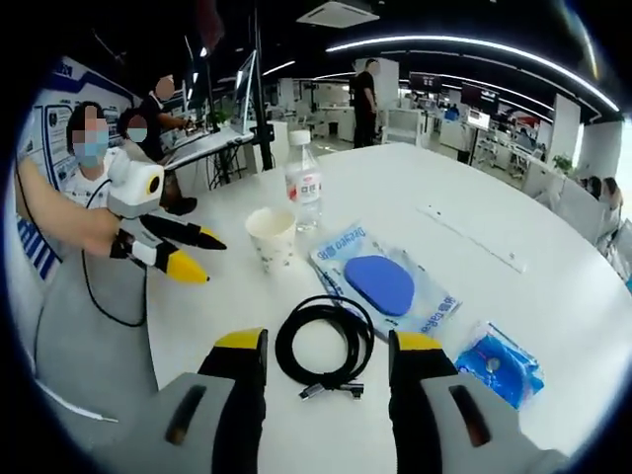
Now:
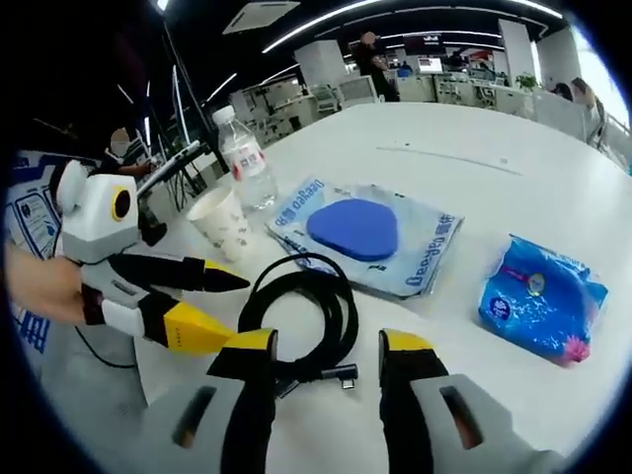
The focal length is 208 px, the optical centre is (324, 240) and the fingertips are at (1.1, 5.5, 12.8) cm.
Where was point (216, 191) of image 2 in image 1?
[274, 209]
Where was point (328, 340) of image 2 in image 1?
[346, 366]
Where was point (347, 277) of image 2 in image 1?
[369, 323]
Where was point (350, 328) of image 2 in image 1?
[365, 360]
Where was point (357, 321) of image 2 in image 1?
[370, 357]
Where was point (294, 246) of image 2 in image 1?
[332, 283]
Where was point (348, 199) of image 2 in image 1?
[381, 257]
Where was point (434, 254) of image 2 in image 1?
[433, 325]
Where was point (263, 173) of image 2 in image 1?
[314, 201]
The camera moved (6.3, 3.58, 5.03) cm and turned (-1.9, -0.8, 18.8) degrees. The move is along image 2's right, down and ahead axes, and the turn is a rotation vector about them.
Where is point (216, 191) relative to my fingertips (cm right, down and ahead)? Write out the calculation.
In image 1: (274, 209)
Lens distortion: too large to triangulate
Estimated depth: about 24.4 cm
Right of the camera: about -14.3 cm
Down from the camera: about -6.5 cm
From the fingertips = (right, down, depth) - fingertips = (-14.3, -6.5, 24.4) - (1.1, 5.5, 12.8) = (-15.4, -12.0, 11.6) cm
Would closing now pinch that exact spot? no
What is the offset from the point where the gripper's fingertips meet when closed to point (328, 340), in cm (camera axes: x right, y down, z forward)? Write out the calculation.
In image 1: (346, 366)
Lens distortion: too large to triangulate
Estimated depth: about 13.9 cm
Right of the camera: about 0.2 cm
Down from the camera: about 7.3 cm
From the fingertips = (right, down, depth) - fingertips = (0.2, 7.3, 13.9) - (1.1, 5.5, 12.8) = (-0.9, 1.8, 1.1) cm
Would closing now pinch that exact spot? maybe
